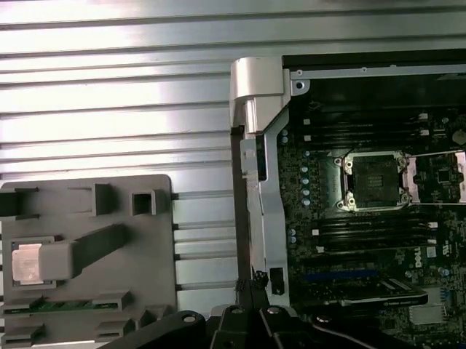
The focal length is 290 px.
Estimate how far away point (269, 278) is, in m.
0.212
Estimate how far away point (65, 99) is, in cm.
38.0
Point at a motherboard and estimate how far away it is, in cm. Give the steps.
Location: (373, 189)
Endpoints: (371, 110), (371, 323)
Apparent span = 323 - 110 = 213 px
Physical span ≈ 26.9 cm
Depth = focal length · physical span / apparent span = 290 · 26.9 / 213 = 36.6 cm
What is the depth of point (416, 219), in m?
0.364
